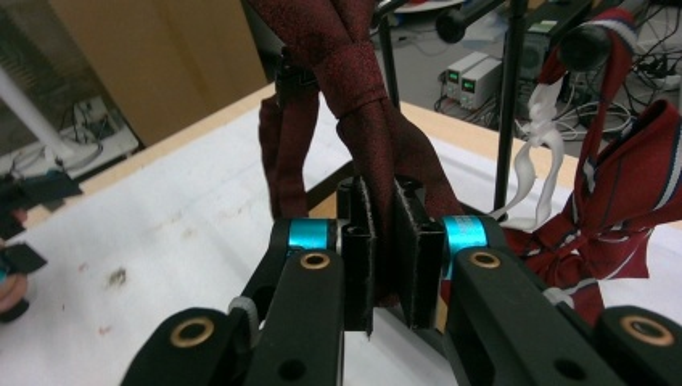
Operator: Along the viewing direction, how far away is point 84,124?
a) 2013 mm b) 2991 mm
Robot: a)
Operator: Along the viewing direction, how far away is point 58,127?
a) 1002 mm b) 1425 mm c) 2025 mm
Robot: c)
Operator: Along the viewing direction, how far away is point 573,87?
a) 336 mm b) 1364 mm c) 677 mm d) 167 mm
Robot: b)
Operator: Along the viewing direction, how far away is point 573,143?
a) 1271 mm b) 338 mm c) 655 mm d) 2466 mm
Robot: a)
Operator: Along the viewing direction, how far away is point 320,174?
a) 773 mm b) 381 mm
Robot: b)
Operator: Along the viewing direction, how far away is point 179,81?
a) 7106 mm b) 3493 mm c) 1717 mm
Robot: c)
